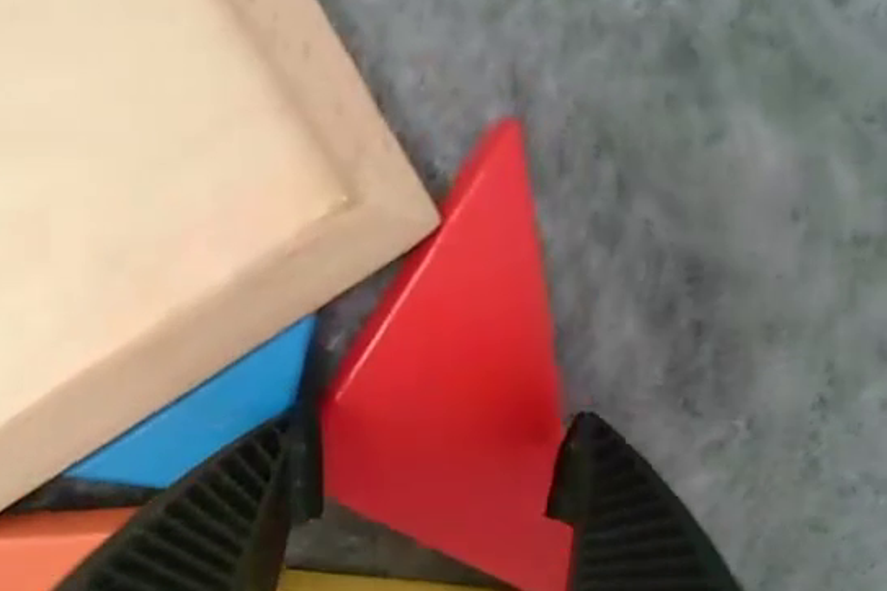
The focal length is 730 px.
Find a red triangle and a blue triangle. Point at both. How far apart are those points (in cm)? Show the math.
Red triangle: at (441, 404), depth ≈ 12.8 cm
Blue triangle: at (254, 387), depth ≈ 12.0 cm
Offset in the image plane ≈ 3.1 cm
Depth offset = 12.8 − 12.0 = 0.8 cm
Distance = √(offset in the image plane² + depth offset²) = √(3.1² + 0.8²) = 3.2 cm
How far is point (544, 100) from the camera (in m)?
0.126
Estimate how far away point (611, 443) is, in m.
0.117
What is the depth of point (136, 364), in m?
0.113
